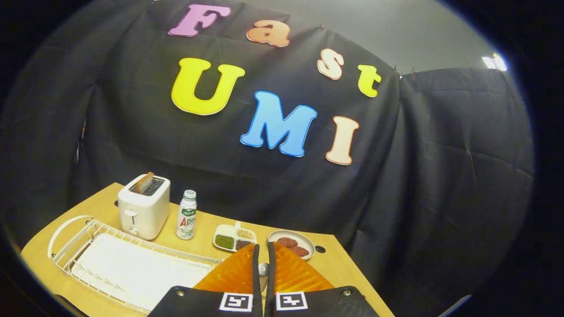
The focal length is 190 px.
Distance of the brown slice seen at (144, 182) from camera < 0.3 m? No
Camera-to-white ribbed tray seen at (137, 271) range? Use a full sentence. The camera's distance to the white ribbed tray seen at (137, 271) comes out to 0.263 m.
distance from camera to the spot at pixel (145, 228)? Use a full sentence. The range from the camera to the spot at pixel (145, 228) is 0.376 m.
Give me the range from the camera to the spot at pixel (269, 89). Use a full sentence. The depth at the spot at pixel (269, 89) is 0.888 m.
